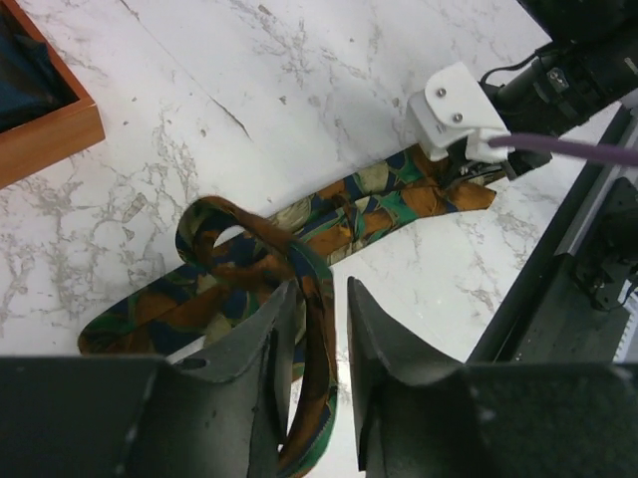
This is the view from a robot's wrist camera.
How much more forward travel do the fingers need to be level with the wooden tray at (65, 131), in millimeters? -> Roughly 142mm.
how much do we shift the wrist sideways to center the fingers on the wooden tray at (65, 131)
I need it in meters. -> Left by 0.173m.
